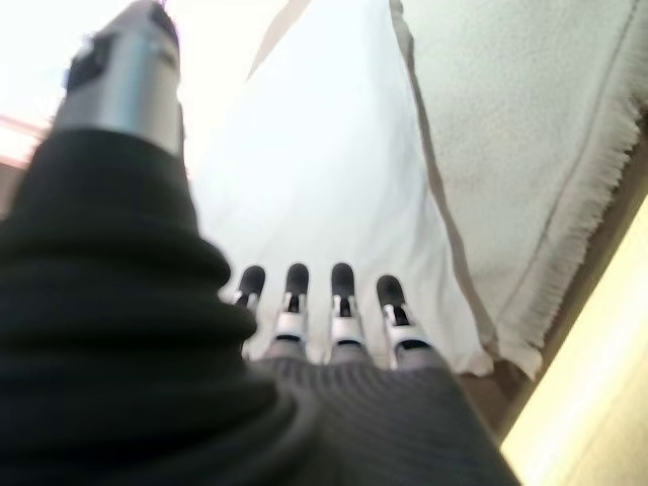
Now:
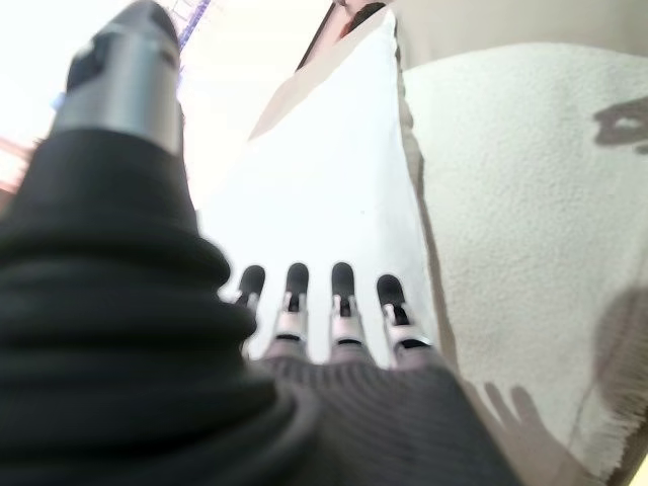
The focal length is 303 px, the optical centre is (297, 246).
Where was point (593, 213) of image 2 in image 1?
[563, 59]
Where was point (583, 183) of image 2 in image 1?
[553, 34]
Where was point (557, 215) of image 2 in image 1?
[531, 66]
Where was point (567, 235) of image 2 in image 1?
[541, 83]
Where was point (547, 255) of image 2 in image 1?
[524, 105]
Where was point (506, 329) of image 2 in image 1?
[490, 174]
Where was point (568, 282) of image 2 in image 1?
[543, 126]
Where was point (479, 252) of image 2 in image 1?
[465, 113]
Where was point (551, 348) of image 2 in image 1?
[529, 184]
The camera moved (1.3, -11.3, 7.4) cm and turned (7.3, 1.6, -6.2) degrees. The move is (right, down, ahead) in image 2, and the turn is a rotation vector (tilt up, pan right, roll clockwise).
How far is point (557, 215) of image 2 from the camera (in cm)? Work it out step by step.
Match in image 1: (531, 66)
Lens distortion: small
Corrected for the turn = (531, 66) rotated by (-7.3, -1.6, 6.2) degrees = (519, 141)
Disparity in y = 141 - 215 = -74 px
Pixels from centre = 141 - 246 = -105 px
Depth = (focal length * move down - pixels from centre * move ahead) / disparity = (303 * (-11.3) - (-105) * 7.4) / (-74) = (-3423.9 - (-777)) / (-74) = -2646.9 / (-74) = 35.8 cm
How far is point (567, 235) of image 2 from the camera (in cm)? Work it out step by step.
Match in image 1: (541, 83)
Lens distortion: small
Corrected for the turn = (541, 83) rotated by (-7.3, -1.6, 6.2) degrees = (528, 157)
Disparity in y = 157 - 235 = -78 px
Pixels from centre = 157 - 246 = -89 px
Depth = (focal length * move down - pixels from centre * move ahead) / disparity = (303 * (-11.3) - (-89) * 7.4) / (-78) = (-3423.9 - (-658.6)) / (-78) = -2765.3 / (-78) = 35.5 cm
